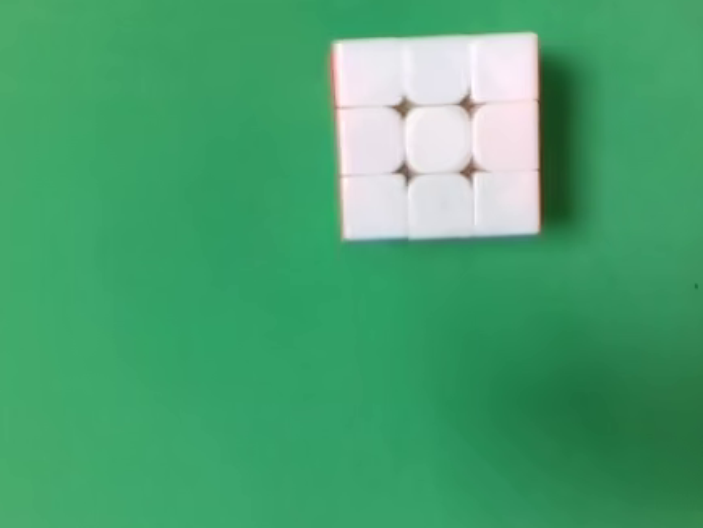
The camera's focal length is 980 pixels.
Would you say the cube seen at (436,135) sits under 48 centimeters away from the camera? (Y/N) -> Y
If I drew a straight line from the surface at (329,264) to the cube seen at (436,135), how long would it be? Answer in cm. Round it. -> 8 centimeters
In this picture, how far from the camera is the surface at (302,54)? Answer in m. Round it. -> 0.33 meters
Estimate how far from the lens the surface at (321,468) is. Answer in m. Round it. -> 0.35 meters
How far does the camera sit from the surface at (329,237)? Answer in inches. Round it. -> 13 inches
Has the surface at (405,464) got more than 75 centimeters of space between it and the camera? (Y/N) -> N
